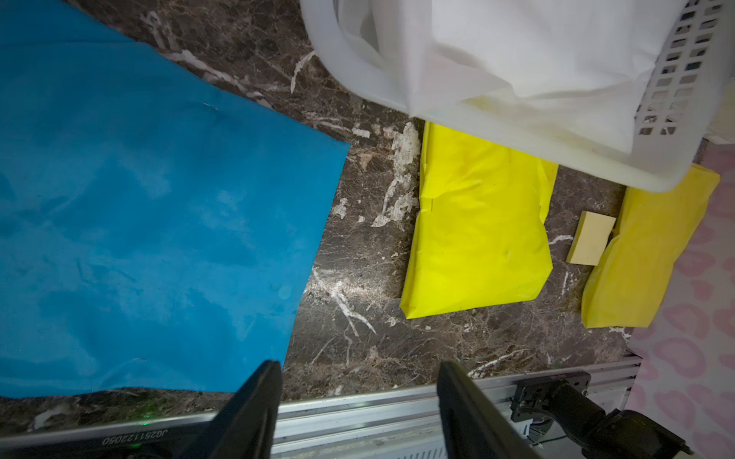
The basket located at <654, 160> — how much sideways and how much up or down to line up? right by 27.5 centimetres / up by 3.4 centimetres
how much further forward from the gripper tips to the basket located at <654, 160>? 17.8 centimetres
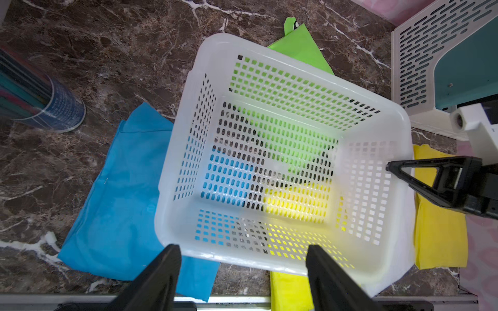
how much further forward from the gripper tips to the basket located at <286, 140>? 25.9 centimetres
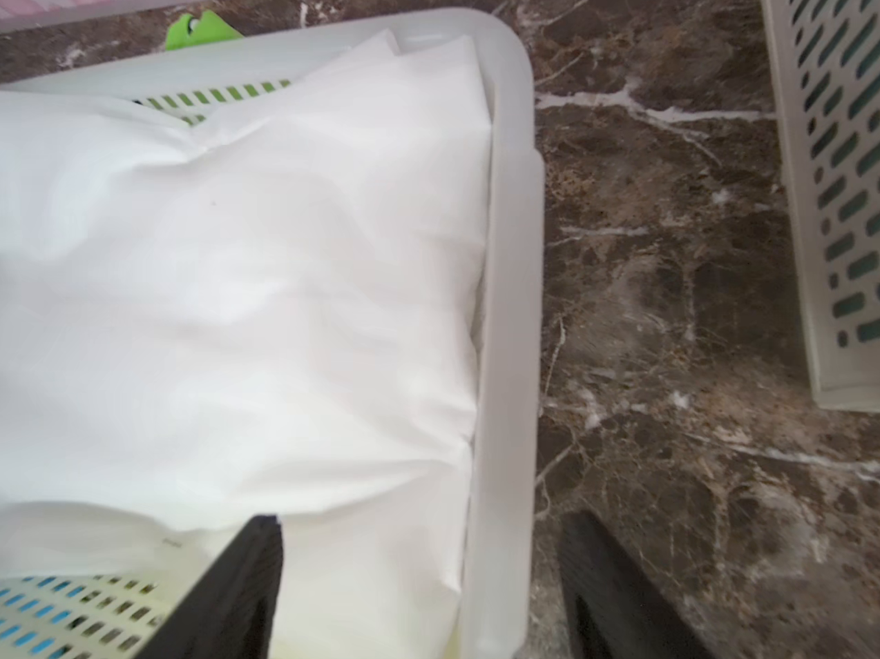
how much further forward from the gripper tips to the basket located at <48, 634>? 4.8 centimetres
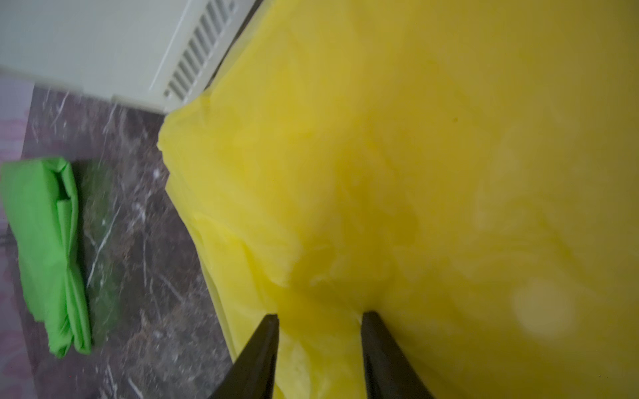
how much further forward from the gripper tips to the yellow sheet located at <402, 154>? 2.2 centimetres
